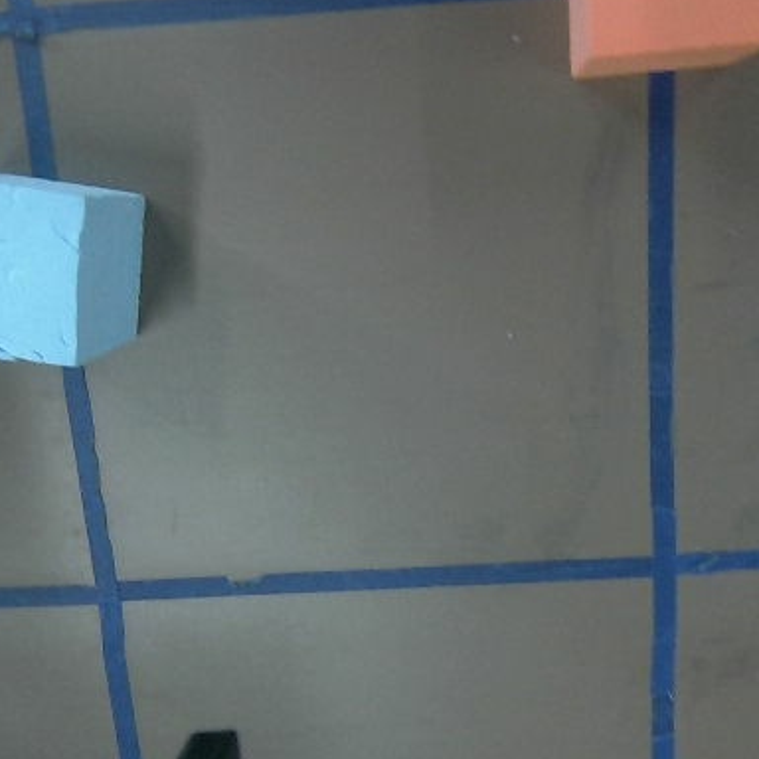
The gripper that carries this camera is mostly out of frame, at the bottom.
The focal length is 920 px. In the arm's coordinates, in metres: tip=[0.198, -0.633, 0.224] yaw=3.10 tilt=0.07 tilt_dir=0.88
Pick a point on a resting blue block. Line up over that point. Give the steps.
Resting blue block: pixel (24, 267)
Going straight down, the gripper lands at: (499, 460)
Error right in the picture: about -0.162 m
Error up in the picture: about 0.083 m
Picture right, in the arm's axes = (cos(yaw), sin(yaw)) = (cos(3.10), sin(3.10)) = (-0.999, 0.042)
Picture up, in the arm's axes = (-sin(yaw), cos(yaw)) = (-0.042, -0.999)
Move = error right * picture right + error up * picture up = -0.162 * (-0.999, 0.042) + 0.083 * (-0.042, -0.999) = (0.158, -0.090) m
New position = tip + move = (0.198, -0.633) + (0.158, -0.090) = (0.356, -0.723) m
Length of the move = sqrt(0.158^2 + (-0.090)^2) = 0.182 m
Lined up to begin with (within 0.02 m)? 0.182 >= 0.02, so no
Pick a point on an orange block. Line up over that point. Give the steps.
Orange block: pixel (674, 2)
Going straight down, the gripper lands at: (499, 460)
Error right in the picture: about 0.053 m
Error up in the picture: about 0.159 m
Picture right, in the arm's axes = (cos(yaw), sin(yaw)) = (cos(3.10), sin(3.10)) = (-0.999, 0.042)
Picture up, in the arm's axes = (-sin(yaw), cos(yaw)) = (-0.042, -0.999)
Move = error right * picture right + error up * picture up = 0.053 * (-0.999, 0.042) + 0.159 * (-0.042, -0.999) = (-0.060, -0.157) m
New position = tip + move = (0.198, -0.633) + (-0.060, -0.157) = (0.138, -0.790) m
Length of the move = sqrt((-0.060)^2 + (-0.157)^2) = 0.168 m
Lined up to begin with (within 0.02 m)? 0.168 >= 0.02, so no
